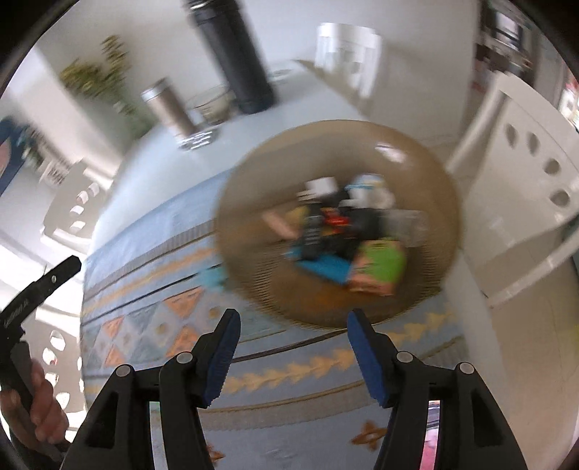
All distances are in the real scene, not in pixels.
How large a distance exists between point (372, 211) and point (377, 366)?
0.630 ft

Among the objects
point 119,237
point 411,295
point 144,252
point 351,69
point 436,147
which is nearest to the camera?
point 411,295

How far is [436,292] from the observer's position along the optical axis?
0.691ft

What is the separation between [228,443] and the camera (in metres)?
0.19

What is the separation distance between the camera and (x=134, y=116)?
60.0 cm

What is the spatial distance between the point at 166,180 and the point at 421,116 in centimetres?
138.1

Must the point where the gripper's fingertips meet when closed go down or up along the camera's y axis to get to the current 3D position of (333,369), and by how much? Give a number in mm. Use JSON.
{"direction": "down", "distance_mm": 81}

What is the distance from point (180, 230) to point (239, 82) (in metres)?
0.35

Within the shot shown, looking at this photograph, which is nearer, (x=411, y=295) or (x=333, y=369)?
(x=411, y=295)

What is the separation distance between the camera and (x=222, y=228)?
9.36 inches

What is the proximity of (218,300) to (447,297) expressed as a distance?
27.8 cm

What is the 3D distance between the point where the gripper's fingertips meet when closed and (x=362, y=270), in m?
0.11

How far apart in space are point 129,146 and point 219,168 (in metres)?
0.68

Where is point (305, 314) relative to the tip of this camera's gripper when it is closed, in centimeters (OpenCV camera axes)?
(1.1, 1.5, 6.5)

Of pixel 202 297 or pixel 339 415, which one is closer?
pixel 339 415

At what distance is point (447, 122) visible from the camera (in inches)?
39.90

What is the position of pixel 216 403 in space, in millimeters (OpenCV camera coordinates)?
(-91, 178, 216)

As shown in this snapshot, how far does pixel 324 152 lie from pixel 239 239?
169 mm

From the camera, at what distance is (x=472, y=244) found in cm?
46.2

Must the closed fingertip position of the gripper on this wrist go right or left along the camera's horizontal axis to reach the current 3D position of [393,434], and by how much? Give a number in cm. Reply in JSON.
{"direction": "right", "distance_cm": 2.6}

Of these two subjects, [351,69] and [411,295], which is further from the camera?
[351,69]

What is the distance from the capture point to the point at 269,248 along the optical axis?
0.896ft

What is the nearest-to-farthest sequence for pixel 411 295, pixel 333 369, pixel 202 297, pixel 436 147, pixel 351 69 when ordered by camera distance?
1. pixel 411 295
2. pixel 333 369
3. pixel 202 297
4. pixel 351 69
5. pixel 436 147

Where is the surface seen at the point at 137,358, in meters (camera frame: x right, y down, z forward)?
(-0.246, 0.163, 0.265)

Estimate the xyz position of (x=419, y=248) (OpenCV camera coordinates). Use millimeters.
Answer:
(143, -9, 220)

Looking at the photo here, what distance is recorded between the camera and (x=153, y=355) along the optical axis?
0.26 metres

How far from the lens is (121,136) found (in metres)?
0.61
